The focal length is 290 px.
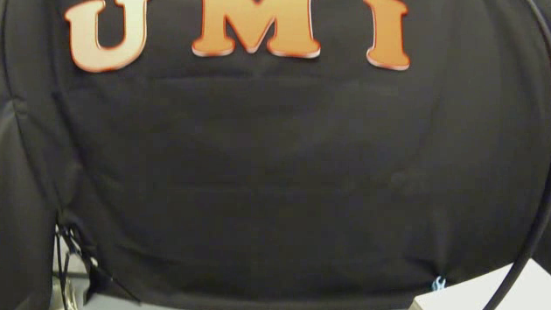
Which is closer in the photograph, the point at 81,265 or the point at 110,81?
the point at 110,81

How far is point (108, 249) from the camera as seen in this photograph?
0.946m

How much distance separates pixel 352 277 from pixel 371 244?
0.657ft

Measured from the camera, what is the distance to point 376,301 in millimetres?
1151

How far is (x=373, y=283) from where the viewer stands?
1.112 m

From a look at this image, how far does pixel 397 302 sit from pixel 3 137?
1.936 meters

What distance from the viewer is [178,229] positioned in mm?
938

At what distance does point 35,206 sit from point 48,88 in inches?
20.15

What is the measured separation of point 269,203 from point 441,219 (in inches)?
29.95

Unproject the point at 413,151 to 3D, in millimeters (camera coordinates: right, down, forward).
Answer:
(500, -36, 935)

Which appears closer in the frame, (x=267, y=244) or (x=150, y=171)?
(x=150, y=171)

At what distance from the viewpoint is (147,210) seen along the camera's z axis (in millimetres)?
904

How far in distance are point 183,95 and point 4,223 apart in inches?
32.40

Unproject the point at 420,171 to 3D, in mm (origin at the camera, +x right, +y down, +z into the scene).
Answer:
(549, 44, 962)

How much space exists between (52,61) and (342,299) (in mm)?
1642

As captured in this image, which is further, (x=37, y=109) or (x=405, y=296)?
(x=405, y=296)

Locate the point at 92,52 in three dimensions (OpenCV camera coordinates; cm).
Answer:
(-56.0, -41.1, 71.9)

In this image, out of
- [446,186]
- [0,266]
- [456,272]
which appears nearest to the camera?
[0,266]

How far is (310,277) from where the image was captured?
3.494ft

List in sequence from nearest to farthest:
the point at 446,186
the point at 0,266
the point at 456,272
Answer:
the point at 0,266 → the point at 446,186 → the point at 456,272

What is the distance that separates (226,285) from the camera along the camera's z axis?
104.5 cm

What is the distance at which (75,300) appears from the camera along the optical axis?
918 millimetres

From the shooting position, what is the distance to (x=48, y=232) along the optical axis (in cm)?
79.9
